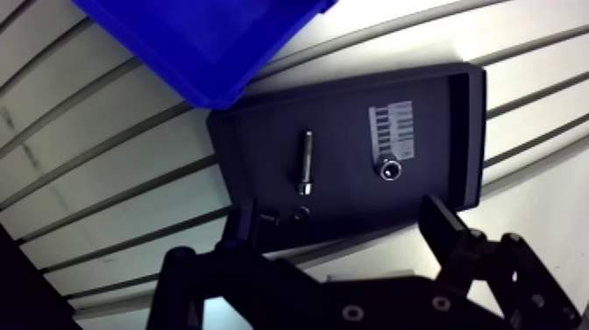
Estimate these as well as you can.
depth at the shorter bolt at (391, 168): 264 millimeters
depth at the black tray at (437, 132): 257 millimeters
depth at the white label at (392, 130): 256 millimeters
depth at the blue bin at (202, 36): 226 millimeters
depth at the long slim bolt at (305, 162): 258 millimeters
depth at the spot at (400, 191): 282 millimeters
